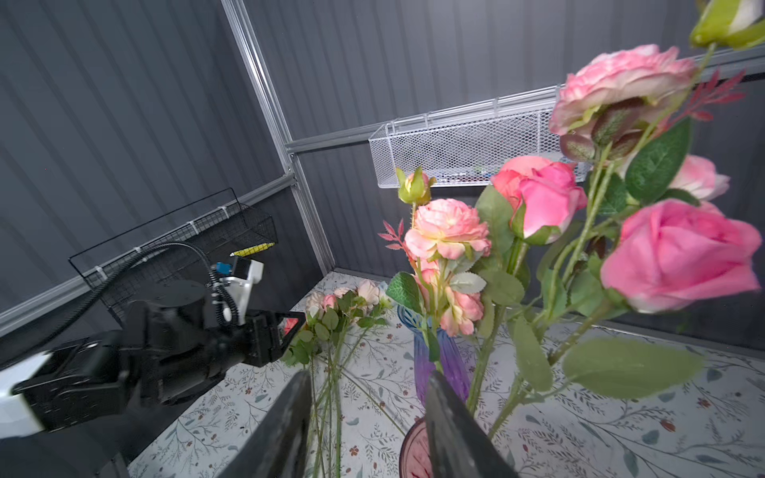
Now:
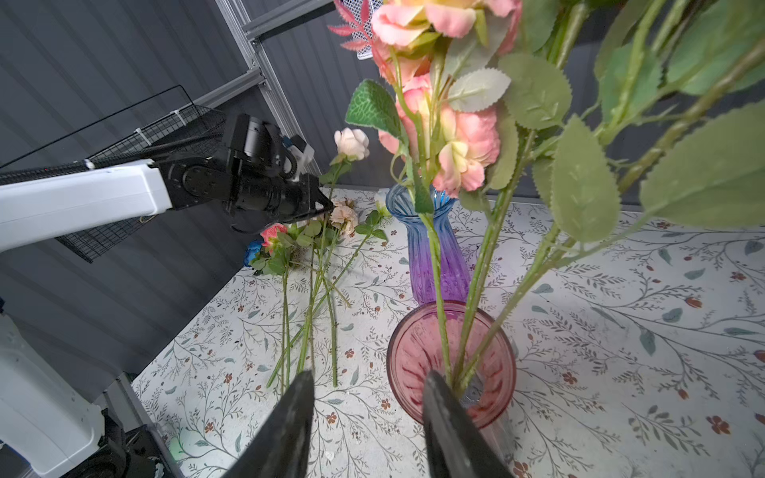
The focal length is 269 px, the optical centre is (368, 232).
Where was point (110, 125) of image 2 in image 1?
[171, 218]
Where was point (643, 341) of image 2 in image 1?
[626, 461]
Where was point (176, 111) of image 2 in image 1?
[223, 207]
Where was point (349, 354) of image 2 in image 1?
[354, 451]
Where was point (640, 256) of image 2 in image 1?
hidden
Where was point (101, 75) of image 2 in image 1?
[174, 180]
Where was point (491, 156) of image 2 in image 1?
[478, 316]
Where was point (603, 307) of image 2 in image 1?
[589, 423]
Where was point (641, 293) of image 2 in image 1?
[622, 412]
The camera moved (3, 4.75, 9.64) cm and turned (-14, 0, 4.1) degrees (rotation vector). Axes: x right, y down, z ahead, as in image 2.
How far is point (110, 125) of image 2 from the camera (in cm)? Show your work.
Match in image 1: (171, 218)
Lens distortion: small
With the camera's turn undone = (171, 218) rotated by (14, 0, -4.1) degrees = (161, 165)
Shift in x = 161 - 110 = 51 px
Pixels from centre = 161 - 368 = -207 px
Depth = (focal length * move right - pixels from centre * move ahead) / shift = (269 * 3 - (-207) * 9.64) / 51 = (807 - (-1995.48)) / 51 = 2802.48 / 51 = 55.0 cm
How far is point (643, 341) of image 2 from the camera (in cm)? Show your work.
Match in image 1: (626, 461)
Lens distortion: small, but non-square pixels can throw off triangulation
Depth by eye ≈ 35.6 cm
